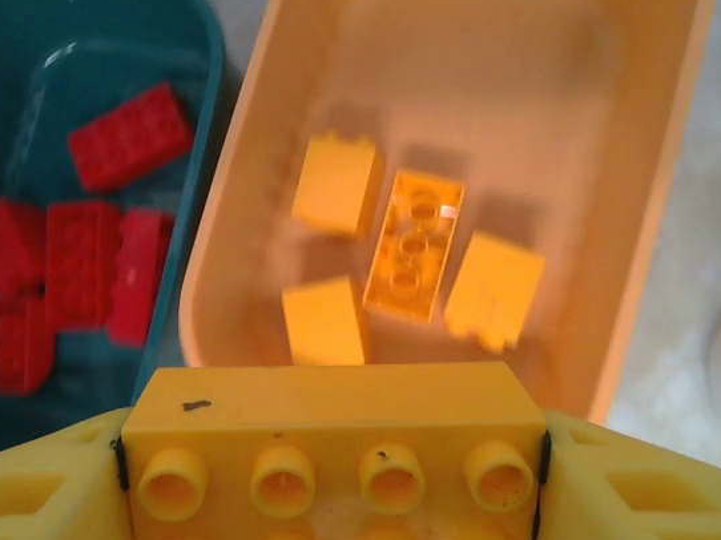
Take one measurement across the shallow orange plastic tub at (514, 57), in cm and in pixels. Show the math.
Actual size ≈ 16.4 cm
Opposite edges: (242, 92), (664, 196)
Size in pixels = sqrt((664 - 242)^2 + (196 - 92)^2) = 435 px
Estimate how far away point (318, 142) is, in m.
0.241
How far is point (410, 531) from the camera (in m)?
0.080
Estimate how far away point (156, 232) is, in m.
0.252
